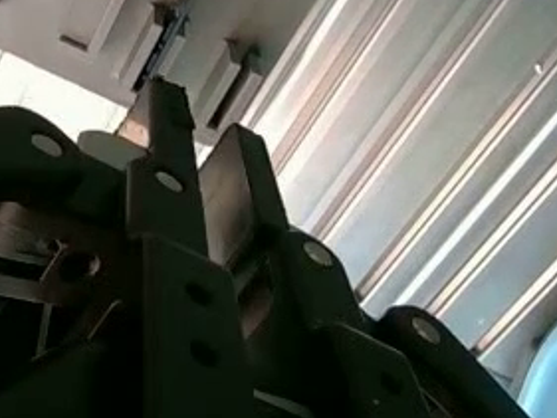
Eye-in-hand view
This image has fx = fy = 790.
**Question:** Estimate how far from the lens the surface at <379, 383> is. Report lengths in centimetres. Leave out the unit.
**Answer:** 10.0

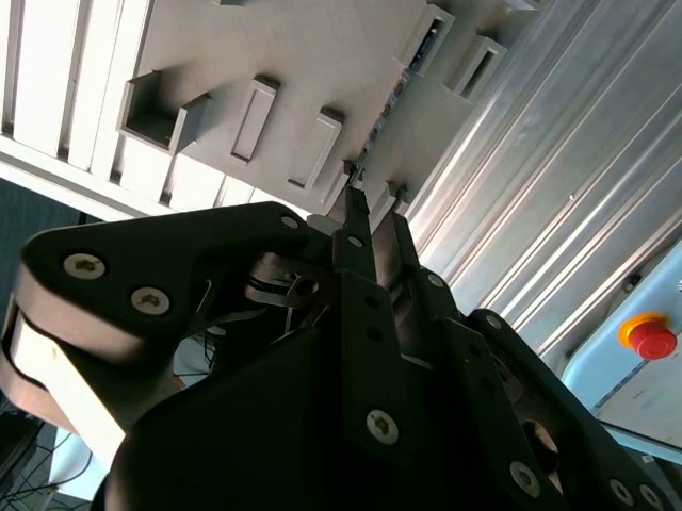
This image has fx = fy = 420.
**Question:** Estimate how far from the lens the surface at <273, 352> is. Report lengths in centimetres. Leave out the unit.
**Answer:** 7.9

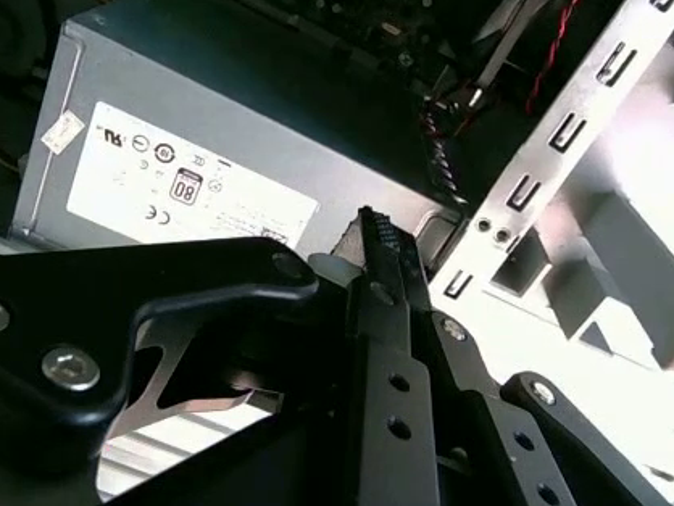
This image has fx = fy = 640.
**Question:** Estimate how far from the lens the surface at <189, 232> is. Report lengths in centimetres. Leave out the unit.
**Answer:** 22.4

